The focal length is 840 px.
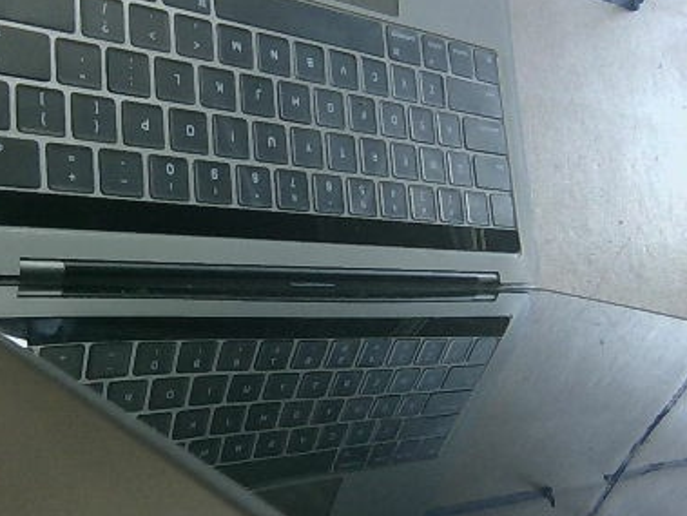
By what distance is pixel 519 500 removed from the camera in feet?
0.489

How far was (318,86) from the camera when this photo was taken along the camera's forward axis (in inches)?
14.07

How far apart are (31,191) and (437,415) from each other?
15.1cm

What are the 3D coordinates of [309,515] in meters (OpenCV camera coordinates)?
(-0.005, 0.038, 0.126)

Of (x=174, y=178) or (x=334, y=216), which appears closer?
(x=174, y=178)

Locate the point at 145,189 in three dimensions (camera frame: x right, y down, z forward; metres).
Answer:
(-0.070, -0.024, 0.292)

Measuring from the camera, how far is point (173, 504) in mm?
289

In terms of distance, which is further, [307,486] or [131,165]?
[131,165]

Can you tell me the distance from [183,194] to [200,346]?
0.221ft

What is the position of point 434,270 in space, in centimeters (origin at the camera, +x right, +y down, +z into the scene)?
(4.1, 0.6, 38.9)

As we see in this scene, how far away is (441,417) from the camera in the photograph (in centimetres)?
19.2

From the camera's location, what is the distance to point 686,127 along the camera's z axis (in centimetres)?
59.6

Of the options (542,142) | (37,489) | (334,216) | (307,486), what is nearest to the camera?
(307,486)

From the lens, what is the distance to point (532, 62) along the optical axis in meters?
0.484

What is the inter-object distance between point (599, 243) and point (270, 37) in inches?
9.80

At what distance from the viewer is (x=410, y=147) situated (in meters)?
0.390

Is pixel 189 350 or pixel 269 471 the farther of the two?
pixel 189 350

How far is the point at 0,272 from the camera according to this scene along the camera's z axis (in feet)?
0.826

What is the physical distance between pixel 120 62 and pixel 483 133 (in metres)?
0.201

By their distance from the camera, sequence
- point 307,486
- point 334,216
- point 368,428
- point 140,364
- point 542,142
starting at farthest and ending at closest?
point 542,142
point 334,216
point 140,364
point 368,428
point 307,486

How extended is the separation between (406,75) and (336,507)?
296mm

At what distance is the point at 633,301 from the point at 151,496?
33.5 centimetres

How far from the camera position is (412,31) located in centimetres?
40.5
